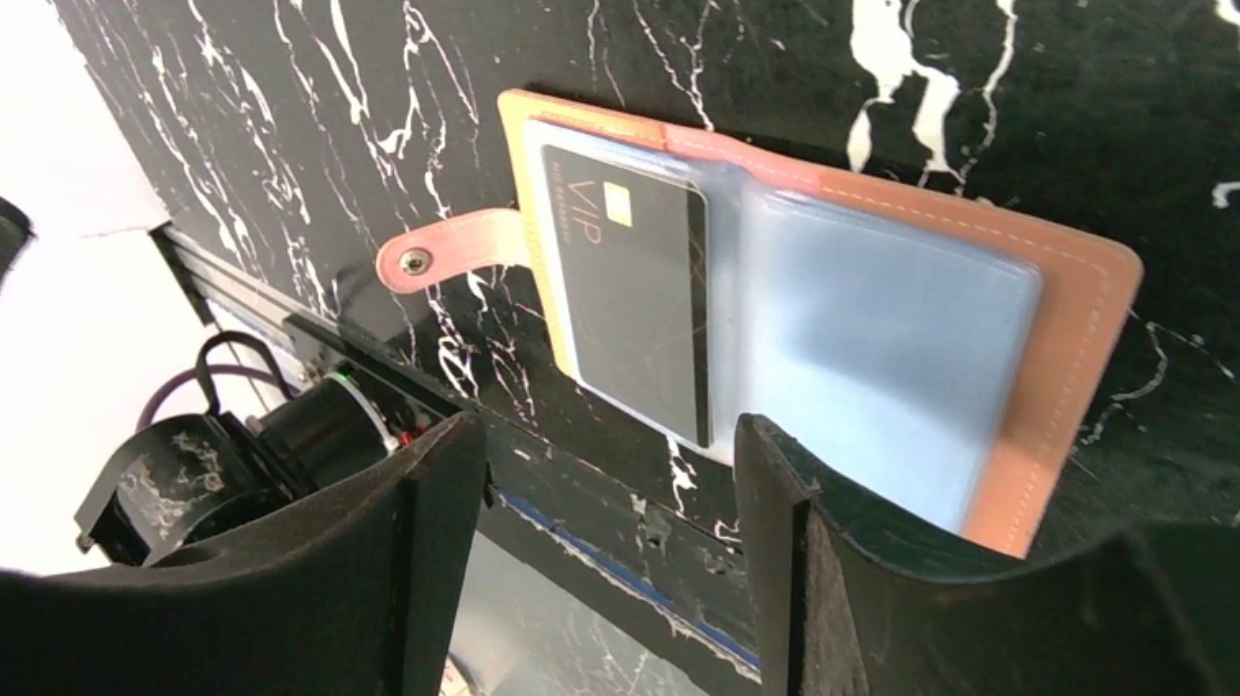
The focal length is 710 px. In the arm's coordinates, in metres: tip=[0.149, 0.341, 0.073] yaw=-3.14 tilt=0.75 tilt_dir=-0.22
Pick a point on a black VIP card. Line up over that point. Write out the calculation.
Black VIP card: pixel (628, 214)
Spot straight below the gripper: (737, 320)
Error right in the image ≈ -0.034 m
Error up in the image ≈ 0.017 m
Image right, in the arm's axes = (cos(yaw), sin(yaw)) = (cos(-3.14), sin(-3.14)) = (-1.000, -0.002)
Image up, in the arm's axes = (-sin(yaw), cos(yaw)) = (0.002, -1.000)
Move = error right · image right + error up · image up = -0.034 · (-1.000, -0.002) + 0.017 · (0.002, -1.000) = (0.034, -0.017) m
New position = tip + move = (0.149, 0.341) + (0.034, -0.017) = (0.183, 0.324) m
Distance to move = √(0.034² + (-0.017)²) = 0.038 m
Already lined up (within 0.02 m)? 0.038 ≥ 0.02, so no
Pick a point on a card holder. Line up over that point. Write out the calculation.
Card holder: pixel (851, 304)
Spot straight below the gripper: (737, 320)
Error right in the image ≈ 0.027 m
Error up in the image ≈ 0.019 m
Image right, in the arm's axes = (cos(yaw), sin(yaw)) = (cos(-3.14), sin(-3.14)) = (-1.000, -0.002)
Image up, in the arm's axes = (-sin(yaw), cos(yaw)) = (0.002, -1.000)
Move = error right · image right + error up · image up = 0.027 · (-1.000, -0.002) + 0.019 · (0.002, -1.000) = (-0.027, -0.019) m
New position = tip + move = (0.149, 0.341) + (-0.027, -0.019) = (0.122, 0.322) m
Distance to move = √((-0.027)² + (-0.019)²) = 0.033 m
Already lined up (within 0.02 m)? 0.033 ≥ 0.02, so no
